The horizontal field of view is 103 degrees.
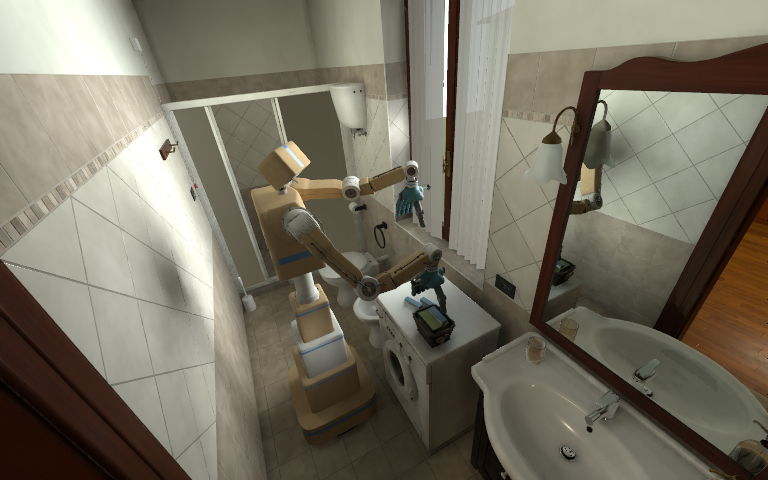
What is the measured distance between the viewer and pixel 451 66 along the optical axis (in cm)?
169.7

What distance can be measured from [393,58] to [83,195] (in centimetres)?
188.5

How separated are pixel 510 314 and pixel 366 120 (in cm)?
185.1

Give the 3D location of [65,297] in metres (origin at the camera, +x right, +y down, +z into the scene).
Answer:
(-0.628, 0.113, 0.601)

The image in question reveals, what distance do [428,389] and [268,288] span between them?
2.260 m

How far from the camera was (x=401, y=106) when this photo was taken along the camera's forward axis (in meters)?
2.226

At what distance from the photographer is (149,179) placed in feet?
4.574

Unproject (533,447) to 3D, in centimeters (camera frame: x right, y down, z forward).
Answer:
(57.4, 79.7, 117.1)

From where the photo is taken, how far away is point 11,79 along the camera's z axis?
0.655 m

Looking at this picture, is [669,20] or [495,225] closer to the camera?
[669,20]

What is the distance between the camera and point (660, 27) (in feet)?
2.582

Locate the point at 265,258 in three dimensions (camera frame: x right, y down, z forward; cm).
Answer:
(-144.0, 22.5, 370.3)

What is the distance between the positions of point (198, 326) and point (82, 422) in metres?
0.957

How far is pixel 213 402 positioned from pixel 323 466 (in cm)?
90.9

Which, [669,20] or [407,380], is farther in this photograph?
[407,380]

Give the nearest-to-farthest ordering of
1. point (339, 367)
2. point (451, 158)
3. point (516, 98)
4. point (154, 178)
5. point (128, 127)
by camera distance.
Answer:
point (516, 98)
point (128, 127)
point (154, 178)
point (339, 367)
point (451, 158)

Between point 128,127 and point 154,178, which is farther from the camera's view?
point 154,178

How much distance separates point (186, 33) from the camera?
272.6 cm

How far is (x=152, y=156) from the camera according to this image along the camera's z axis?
1.573m

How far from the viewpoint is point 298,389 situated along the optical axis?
6.591 ft

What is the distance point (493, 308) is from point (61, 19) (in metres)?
2.182

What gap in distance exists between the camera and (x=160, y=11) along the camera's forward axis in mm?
2595

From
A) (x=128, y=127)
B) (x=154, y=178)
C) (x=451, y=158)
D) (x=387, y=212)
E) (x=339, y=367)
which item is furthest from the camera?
(x=387, y=212)
